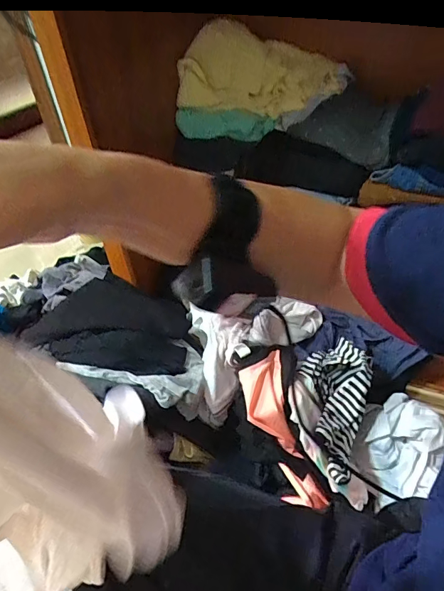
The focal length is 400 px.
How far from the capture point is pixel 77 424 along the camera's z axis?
26.2 centimetres

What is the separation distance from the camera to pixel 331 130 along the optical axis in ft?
2.378

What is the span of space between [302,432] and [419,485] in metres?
0.210

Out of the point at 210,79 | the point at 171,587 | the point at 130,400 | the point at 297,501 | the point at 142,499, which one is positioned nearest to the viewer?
the point at 142,499

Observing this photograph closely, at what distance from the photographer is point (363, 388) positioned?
0.679 metres

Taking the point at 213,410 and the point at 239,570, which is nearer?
the point at 239,570

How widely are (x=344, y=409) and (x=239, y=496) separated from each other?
32.3cm

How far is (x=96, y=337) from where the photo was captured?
779 mm

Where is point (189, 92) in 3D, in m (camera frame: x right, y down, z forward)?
(-0.068, -0.426, 0.849)

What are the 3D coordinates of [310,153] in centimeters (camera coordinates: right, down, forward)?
(18.2, -29.2, 83.3)

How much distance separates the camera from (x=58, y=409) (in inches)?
9.62

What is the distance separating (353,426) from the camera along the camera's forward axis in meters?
0.694

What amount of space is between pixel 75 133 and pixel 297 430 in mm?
607

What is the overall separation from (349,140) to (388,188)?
0.117 m

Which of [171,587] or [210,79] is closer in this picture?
[171,587]

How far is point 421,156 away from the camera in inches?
31.24

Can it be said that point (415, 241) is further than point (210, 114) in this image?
No

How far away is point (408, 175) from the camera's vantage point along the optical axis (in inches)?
28.61

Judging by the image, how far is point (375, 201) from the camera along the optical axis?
754mm

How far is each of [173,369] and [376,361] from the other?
40.2 centimetres

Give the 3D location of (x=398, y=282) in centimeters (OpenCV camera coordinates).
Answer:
(12.6, -0.9, 28.8)

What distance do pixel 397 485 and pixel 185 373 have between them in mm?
406

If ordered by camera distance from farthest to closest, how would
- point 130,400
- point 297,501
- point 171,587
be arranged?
1. point 297,501
2. point 171,587
3. point 130,400
